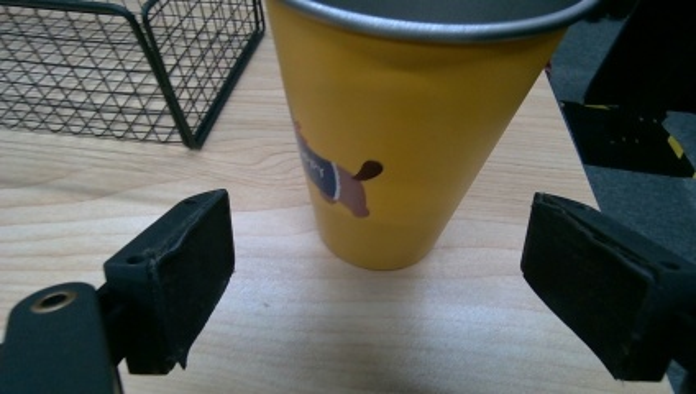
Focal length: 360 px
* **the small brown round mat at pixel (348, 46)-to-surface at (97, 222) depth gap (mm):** not visible
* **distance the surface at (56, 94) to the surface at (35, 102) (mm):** 12
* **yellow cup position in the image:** (411, 130)
